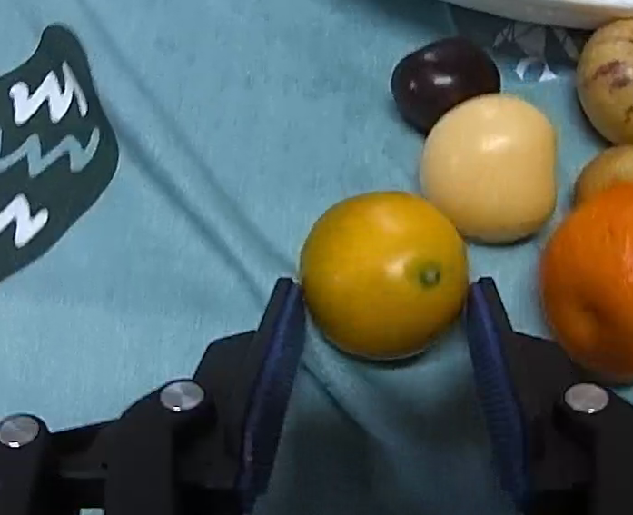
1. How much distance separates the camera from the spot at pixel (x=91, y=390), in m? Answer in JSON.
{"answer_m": 0.136}
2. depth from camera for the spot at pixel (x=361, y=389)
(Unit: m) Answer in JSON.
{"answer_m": 0.131}
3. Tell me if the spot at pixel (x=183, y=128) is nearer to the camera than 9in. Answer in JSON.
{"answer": true}
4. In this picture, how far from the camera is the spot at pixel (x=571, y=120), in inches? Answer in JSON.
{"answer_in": 6.4}
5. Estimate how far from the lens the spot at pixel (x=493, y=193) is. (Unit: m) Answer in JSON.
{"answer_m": 0.130}
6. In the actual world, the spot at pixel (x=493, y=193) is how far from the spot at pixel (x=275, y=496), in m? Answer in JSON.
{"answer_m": 0.089}
